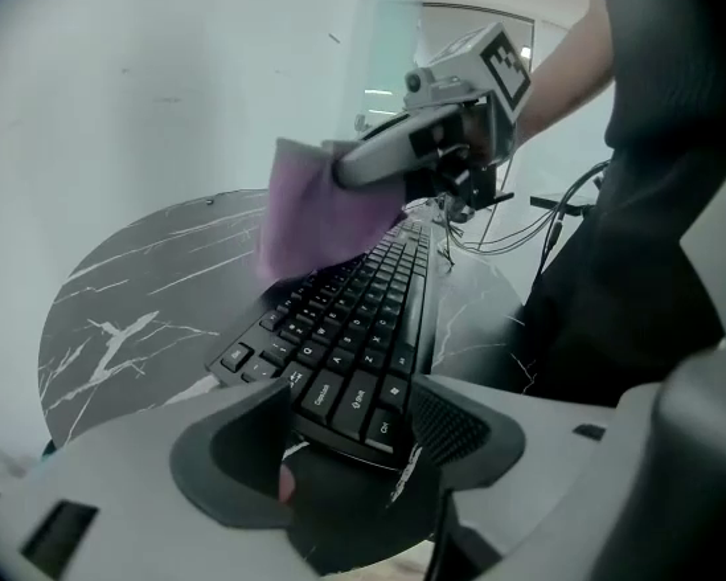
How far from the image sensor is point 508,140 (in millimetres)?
115

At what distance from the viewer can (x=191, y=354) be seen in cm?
12.1

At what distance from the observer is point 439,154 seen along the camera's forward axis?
0.126m

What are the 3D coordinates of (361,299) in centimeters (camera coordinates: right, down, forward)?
(-0.1, 0.8, 17.9)

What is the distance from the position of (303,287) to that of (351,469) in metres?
0.140

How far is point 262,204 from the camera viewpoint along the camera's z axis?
0.450 meters

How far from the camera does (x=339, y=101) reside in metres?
0.720

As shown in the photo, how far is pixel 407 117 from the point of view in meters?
0.144

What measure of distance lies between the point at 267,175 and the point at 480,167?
0.725 meters

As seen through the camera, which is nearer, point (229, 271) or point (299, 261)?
point (299, 261)

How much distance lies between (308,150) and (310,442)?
0.576 ft

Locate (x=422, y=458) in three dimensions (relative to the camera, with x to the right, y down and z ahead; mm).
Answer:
(37, 102, 99)

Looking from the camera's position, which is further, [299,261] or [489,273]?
[489,273]

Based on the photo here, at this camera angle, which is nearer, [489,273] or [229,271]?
[229,271]

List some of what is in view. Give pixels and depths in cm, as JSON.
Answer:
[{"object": "keyboard", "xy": [355, 334], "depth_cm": 14.3}]

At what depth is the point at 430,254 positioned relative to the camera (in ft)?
0.996

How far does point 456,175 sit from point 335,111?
959mm

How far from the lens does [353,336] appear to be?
0.140 m
